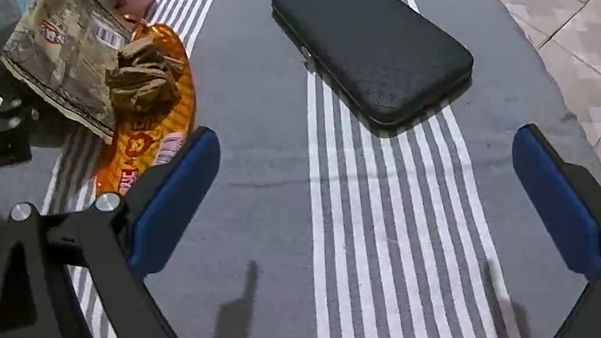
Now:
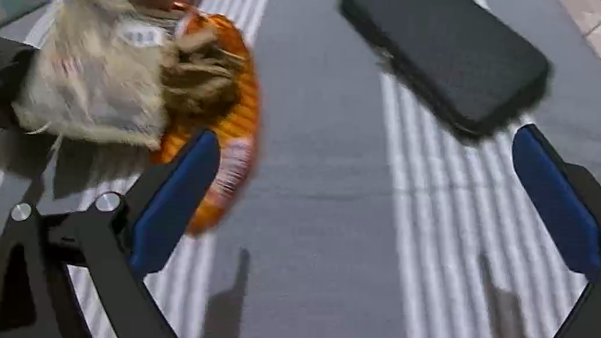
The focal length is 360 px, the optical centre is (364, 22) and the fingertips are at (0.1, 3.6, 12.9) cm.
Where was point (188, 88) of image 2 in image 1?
[130, 89]
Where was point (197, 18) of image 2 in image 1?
[144, 28]
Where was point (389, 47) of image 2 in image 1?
[311, 47]
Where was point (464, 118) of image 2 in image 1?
[375, 111]
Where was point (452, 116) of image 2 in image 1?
[366, 109]
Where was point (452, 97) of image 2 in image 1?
[367, 91]
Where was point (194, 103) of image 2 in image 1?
[135, 101]
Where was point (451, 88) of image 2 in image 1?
[367, 83]
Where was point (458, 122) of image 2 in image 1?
[371, 115]
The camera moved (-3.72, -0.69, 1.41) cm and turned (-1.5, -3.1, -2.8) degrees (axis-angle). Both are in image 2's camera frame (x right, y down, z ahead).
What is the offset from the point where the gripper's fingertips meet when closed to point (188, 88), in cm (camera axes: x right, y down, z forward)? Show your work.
In image 1: (130, 89)
Lens distortion: too large to triangulate
Estimated depth ~ 17.4 cm
Right of the camera ~ -9.4 cm
Down from the camera ~ 3.5 cm
Offset = (right, down, depth) - fingertips = (-9.4, 3.5, 17.4) - (0.1, 3.6, 12.9) = (-9.5, -0.1, 4.5) cm
Between the fingers? no
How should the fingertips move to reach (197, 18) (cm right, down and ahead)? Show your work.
In image 1: (144, 28)
Lens distortion: too large to triangulate
Estimated depth ~ 22.1 cm
Right of the camera ~ -11.1 cm
Down from the camera ~ -0.2 cm
Offset = (right, down, depth) - fingertips = (-11.1, -0.2, 22.1) - (0.1, 3.6, 12.9) = (-11.2, -3.8, 9.2) cm
Between the fingers? no
